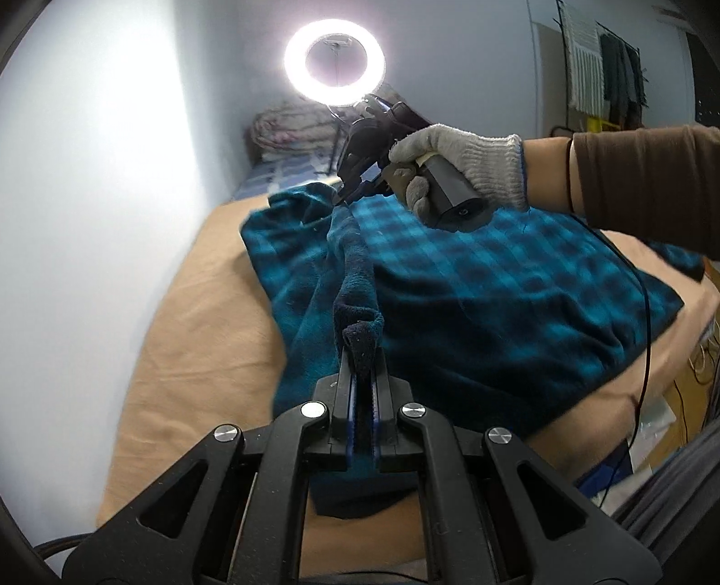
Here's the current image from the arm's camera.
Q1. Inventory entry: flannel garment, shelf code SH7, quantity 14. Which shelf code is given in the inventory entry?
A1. SH7

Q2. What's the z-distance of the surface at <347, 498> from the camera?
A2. 15.1 centimeters

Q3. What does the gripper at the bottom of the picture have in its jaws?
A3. It is pinching a fold of dark teal checked cloth.

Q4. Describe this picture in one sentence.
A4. A gripper in the foreground and a second device held in a gloved hand are handling a teal and black checked cloth on a tan-covered surface, with a bright ring light behind.

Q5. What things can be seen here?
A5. A black gripper, a checked cloth, a tan cover, a gloved hand holding a black device, a lit ring light, a rack with hanging cloths, cables and pale walls.

